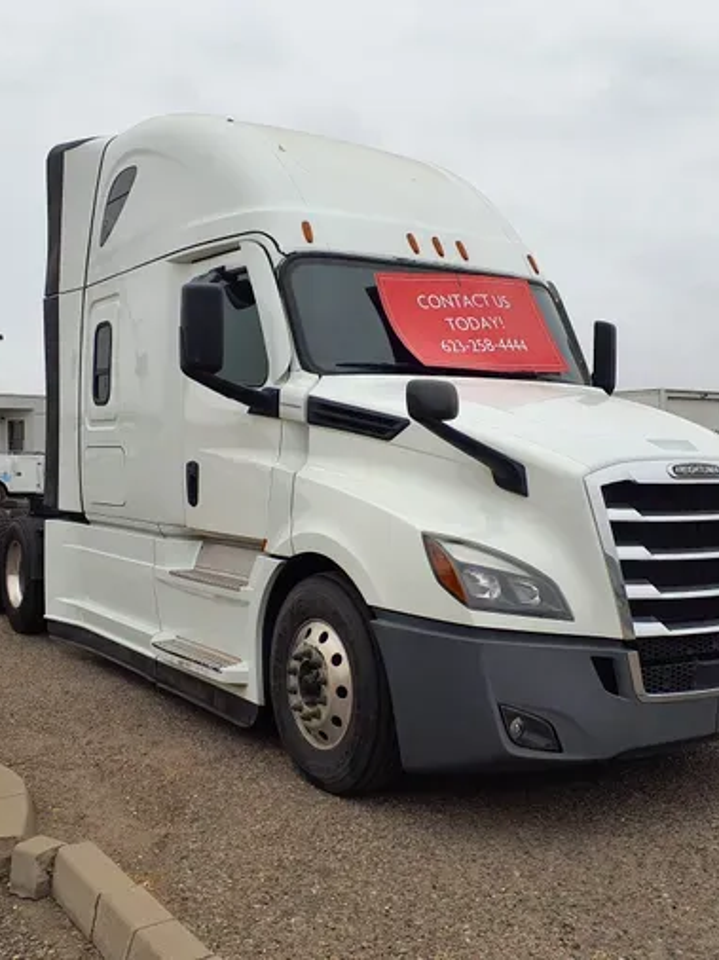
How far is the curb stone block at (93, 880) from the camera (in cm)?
360.2
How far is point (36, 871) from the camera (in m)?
3.797
